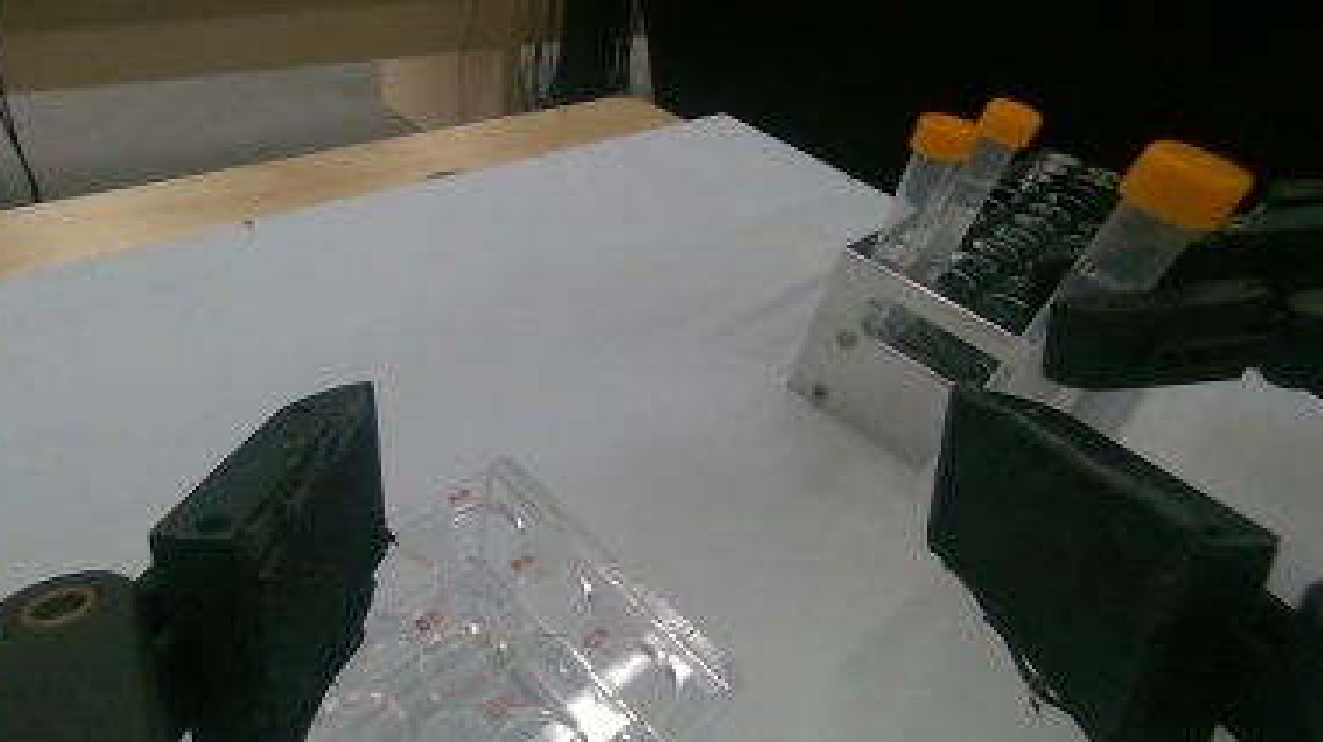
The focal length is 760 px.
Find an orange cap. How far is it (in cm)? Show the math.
Pixel: (1184, 183)
Edge pixels: (1170, 218), (1203, 152)
Apparent size = sqrt((1203 - 1170)^2 + (218 - 152)^2) = 74 px
Physical size ≈ 1.6 cm
Distance from the camera = focal length * physical size / apparent size = 760 * 1.6 / 74 = 16.4 cm
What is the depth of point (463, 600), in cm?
16.3
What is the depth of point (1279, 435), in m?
0.38
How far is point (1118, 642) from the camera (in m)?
0.07
